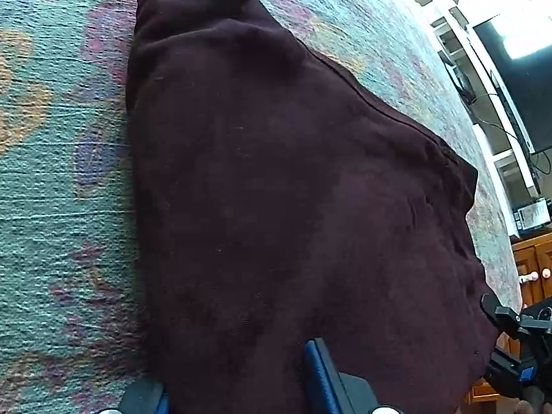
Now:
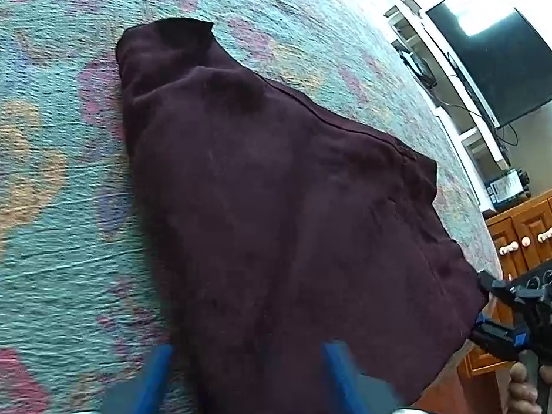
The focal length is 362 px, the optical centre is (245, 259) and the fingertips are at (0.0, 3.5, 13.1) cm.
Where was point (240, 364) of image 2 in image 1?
[224, 365]
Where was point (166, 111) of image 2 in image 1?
[181, 61]
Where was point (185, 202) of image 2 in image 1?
[187, 166]
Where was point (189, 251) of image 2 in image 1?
[181, 224]
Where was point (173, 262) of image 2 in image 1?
[158, 234]
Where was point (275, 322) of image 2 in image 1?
[276, 321]
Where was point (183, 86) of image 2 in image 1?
[208, 37]
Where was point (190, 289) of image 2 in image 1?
[171, 267]
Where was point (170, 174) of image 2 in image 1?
[174, 131]
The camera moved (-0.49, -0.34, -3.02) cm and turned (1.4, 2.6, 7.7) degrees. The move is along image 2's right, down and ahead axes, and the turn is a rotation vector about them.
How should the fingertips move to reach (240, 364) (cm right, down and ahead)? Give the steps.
Match in image 1: (224, 365)
Lens distortion: small
Corrected for the turn = (224, 365) rotated by (-1.4, -2.6, -7.7) degrees = (222, 378)
Disparity in x = 222 − 240 = -18 px
Pixels from centre = 222 − 245 = -23 px
Depth = (focal length × move right − pixels from centre × move ahead) ÷ disparity = (362 × (-0.49) − (-23) × (-3.02)) ÷ (-18) = (-177.38 − 69.46) ÷ (-18) = -246.84 ÷ (-18) = 13.7 cm
Right of the camera = (x − centre x) × depth ÷ focal length = (240 − 245) × 13.7 ÷ 362 = -0.2 cm
Down from the camera = (y − centre y) × depth ÷ focal length = (364 − 259) × 13.7 ÷ 362 = 4.0 cm
Offset = (right, down, depth) − fingertips = (-0.2, 4.0, 13.7) − (0.0, 3.5, 13.1) = (-0.2, 0.5, 0.6) cm
Between the fingers? yes
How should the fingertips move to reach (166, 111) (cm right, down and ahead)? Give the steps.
Match in image 1: (181, 61)
Lens distortion: too large to triangulate
Depth ≈ 14.8 cm
Right of the camera ≈ -3.5 cm
Down from the camera ≈ -6.5 cm
Offset = (right, down, depth) − fingertips = (-3.5, -6.5, 14.8) − (0.0, 3.5, 13.1) = (-3.5, -10.0, 1.7) cm
Between the fingers? no
